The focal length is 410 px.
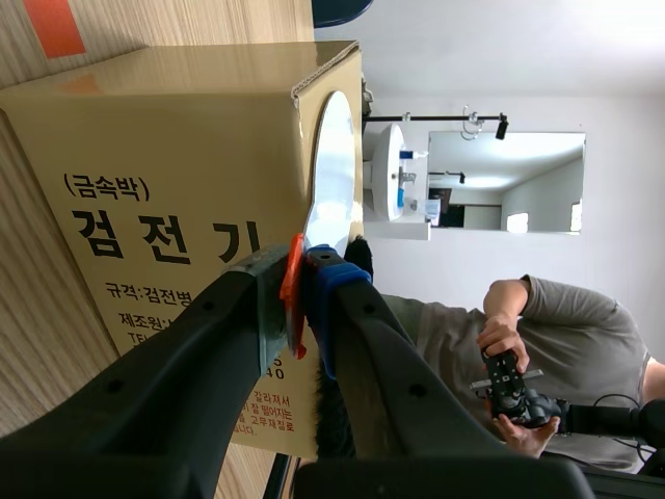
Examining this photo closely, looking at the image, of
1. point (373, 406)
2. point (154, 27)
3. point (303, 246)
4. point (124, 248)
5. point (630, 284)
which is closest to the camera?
point (373, 406)

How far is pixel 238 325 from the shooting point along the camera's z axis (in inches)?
3.55

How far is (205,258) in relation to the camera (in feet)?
0.484

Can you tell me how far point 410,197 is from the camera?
2.501 meters

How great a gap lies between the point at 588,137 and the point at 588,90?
0.245m

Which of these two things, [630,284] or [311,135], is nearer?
[311,135]

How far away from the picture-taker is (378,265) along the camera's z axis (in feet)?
8.264

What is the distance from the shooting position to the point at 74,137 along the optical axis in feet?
0.427

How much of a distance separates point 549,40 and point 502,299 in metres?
1.394

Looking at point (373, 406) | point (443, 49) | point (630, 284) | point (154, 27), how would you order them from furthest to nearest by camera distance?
point (630, 284) > point (443, 49) > point (154, 27) > point (373, 406)

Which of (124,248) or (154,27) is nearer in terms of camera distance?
(124,248)

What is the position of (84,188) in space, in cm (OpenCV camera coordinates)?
(-9.0, -2.1, 14.3)

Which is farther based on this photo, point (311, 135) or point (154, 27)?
point (154, 27)

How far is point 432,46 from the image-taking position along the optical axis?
1832mm

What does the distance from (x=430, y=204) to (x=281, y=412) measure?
2.446 m

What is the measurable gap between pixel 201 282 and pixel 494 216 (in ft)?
8.677

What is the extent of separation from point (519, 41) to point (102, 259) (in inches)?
79.09

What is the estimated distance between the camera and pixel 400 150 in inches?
93.30

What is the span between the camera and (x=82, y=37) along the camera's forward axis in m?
0.172

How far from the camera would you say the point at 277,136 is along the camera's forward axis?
0.380ft

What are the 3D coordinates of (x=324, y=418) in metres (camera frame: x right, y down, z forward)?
(-0.006, 0.074, 0.175)

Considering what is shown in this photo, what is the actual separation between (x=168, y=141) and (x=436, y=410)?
0.108 meters

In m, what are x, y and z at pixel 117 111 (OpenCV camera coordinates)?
(-0.066, -0.041, 0.121)
